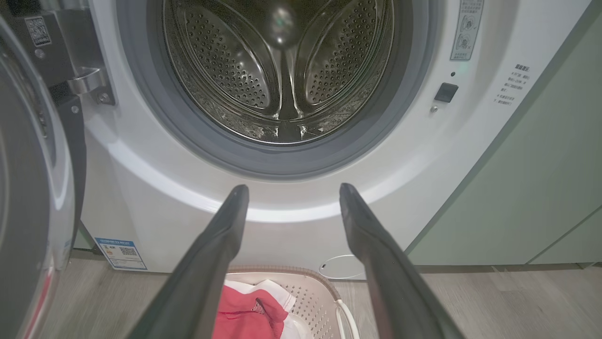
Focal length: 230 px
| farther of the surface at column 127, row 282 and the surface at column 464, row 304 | the surface at column 464, row 304 |
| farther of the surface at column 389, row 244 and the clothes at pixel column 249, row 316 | the clothes at pixel column 249, row 316 |
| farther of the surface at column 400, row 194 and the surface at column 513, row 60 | the surface at column 400, row 194 |
